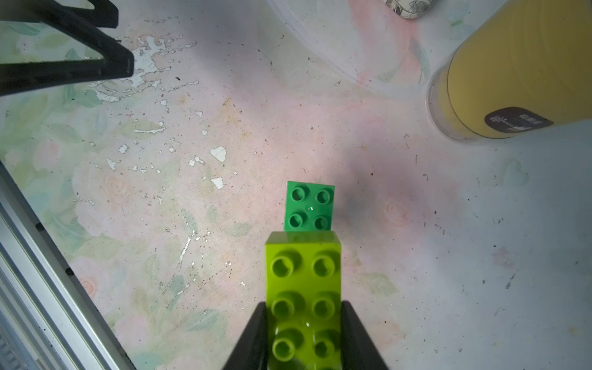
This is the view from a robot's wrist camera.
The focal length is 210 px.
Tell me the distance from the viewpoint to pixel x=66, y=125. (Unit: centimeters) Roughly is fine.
Close to 27 cm.
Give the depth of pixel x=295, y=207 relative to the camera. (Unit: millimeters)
141 mm from the camera.
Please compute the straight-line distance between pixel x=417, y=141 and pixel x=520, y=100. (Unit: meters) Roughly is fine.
Roughly 0.11 m in a straight line.
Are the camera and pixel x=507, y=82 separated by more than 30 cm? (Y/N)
N
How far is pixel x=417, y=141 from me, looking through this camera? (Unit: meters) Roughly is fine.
It's 0.28 m away.
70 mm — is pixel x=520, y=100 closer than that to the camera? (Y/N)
N
